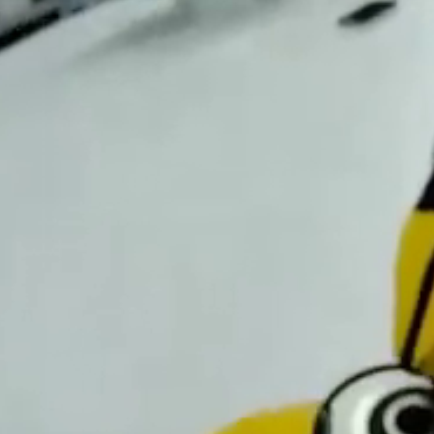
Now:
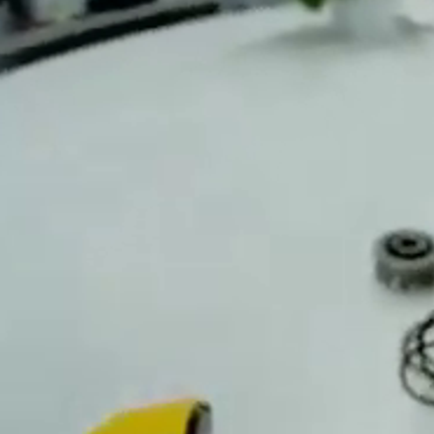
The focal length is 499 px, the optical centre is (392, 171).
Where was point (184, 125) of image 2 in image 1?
[6, 203]
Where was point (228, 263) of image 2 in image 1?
out of view
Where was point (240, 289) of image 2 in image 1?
out of view
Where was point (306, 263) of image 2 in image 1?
out of view
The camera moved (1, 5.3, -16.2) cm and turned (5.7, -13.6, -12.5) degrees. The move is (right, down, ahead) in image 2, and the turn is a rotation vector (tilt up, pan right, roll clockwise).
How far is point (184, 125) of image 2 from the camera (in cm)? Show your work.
Same point in image 1: (6, 203)
Lens distortion: too large to triangulate
Depth by eye: about 53.4 cm
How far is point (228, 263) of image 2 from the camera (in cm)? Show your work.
Same point in image 1: out of view, so can't triangulate
Depth by eye: about 31.0 cm
